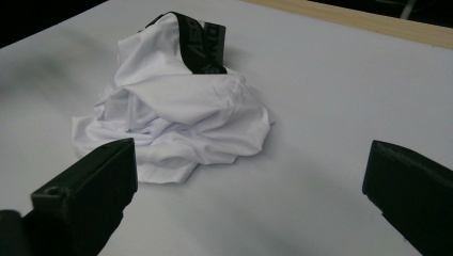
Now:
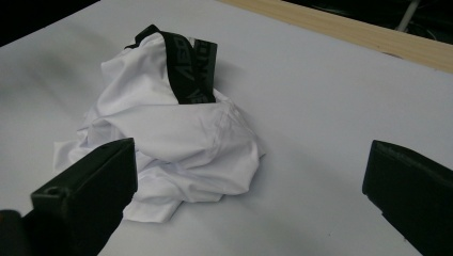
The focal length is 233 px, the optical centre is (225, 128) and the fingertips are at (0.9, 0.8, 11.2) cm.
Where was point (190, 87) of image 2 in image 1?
[202, 62]
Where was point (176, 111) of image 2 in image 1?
[191, 79]
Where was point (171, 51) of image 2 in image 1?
[183, 30]
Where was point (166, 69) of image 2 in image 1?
[179, 47]
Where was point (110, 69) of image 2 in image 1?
[127, 46]
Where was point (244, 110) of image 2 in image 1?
[253, 86]
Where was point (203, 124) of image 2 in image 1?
[217, 90]
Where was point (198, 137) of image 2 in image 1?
[212, 100]
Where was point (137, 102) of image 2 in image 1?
[153, 74]
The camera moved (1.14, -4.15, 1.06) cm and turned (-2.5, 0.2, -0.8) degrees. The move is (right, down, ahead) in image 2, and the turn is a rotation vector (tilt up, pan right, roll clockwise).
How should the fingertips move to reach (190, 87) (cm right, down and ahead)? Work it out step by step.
In image 1: (202, 62)
Lens distortion: small
Corrected for the turn = (202, 62) rotated by (2.5, -0.2, 0.8) degrees = (202, 51)
Disparity in y = 51 - 87 = -36 px
Pixels from centre = 51 - 128 = -77 px
Depth = (focal length × move down - pixels from centre × move ahead) / disparity = (233 × (-4.15) - (-77) × 1.06) / (-36) = (-966.95 - (-81.62)) / (-36) = -885.33 / (-36) = 24.6 cm
Right of the camera = (x - centre x) × depth / focal length = (190 - 225) × 24.6 / 233 = -3.7 cm
Down from the camera = (y - centre y) × depth / focal length = (87 - 128) × 24.6 / 233 = -4.3 cm
From the fingertips = (right, down, depth) - fingertips = (-3.7, -4.3, 24.6) - (0.9, 0.8, 11.2) = (-4.6, -5.1, 13.4) cm
Would the fingertips close on that exact spot? no
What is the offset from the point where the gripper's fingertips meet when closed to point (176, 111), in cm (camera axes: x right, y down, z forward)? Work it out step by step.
In image 1: (191, 79)
Lens distortion: small
Corrected for the turn = (191, 79) rotated by (2.5, -0.2, 0.8) degrees = (191, 68)
Disparity in y = 68 - 111 = -43 px
Pixels from centre = 68 - 128 = -60 px
Depth = (focal length × move down - pixels from centre × move ahead) / disparity = (233 × (-4.15) - (-60) × 1.06) / (-43) = (-966.95 - (-63.6)) / (-43) = -903.35 / (-43) = 21.0 cm
Right of the camera = (x - centre x) × depth / focal length = (176 - 225) × 21.0 / 233 = -4.4 cm
Down from the camera = (y - centre y) × depth / focal length = (111 - 128) × 21.0 / 233 = -1.5 cm
From the fingertips = (right, down, depth) - fingertips = (-4.4, -1.5, 21.0) - (0.9, 0.8, 11.2) = (-5.3, -2.3, 9.8) cm
Would the fingertips close on that exact spot? no
